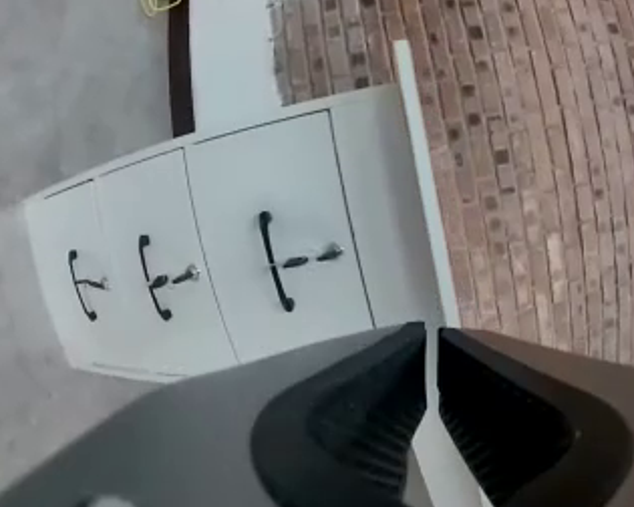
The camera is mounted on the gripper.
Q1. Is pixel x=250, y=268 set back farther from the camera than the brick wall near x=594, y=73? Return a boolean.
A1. false

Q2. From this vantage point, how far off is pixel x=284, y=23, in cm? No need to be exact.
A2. 82 cm

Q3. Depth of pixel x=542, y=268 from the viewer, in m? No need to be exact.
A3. 0.76 m

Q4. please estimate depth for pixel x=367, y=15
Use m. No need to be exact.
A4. 0.73 m

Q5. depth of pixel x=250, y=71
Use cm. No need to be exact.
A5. 87 cm

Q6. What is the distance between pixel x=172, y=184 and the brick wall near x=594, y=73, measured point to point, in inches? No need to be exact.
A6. 43 in

